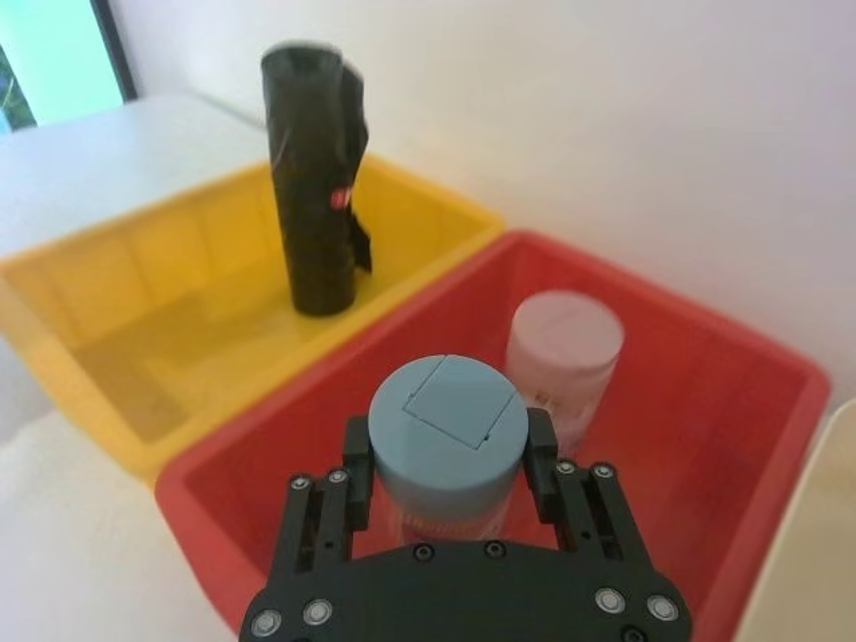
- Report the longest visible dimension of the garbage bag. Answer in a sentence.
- The object referred to as the garbage bag is roughly 16.2cm long.
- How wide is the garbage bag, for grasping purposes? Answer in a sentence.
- The garbage bag has a width of 4.6cm.
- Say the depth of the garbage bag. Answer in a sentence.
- The garbage bag lies at roughly 29.6cm from the camera.
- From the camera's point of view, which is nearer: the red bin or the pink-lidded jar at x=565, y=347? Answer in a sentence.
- In the depth comparison of the red bin and the pink-lidded jar at x=565, y=347, the closer one is the pink-lidded jar.
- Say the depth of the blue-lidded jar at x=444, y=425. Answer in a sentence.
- The blue-lidded jar at x=444, y=425 lies at roughly 16.0cm from the camera.
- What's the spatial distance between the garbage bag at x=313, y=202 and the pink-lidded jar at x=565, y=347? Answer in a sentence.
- distance from the garbage bag to the pink-lidded jar at x=565, y=347 is roughly 16.0cm
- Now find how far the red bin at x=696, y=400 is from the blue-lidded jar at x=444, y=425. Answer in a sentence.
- A string stretched from the blue-lidded jar at x=444, y=425 to the red bin would measure 18.7cm.
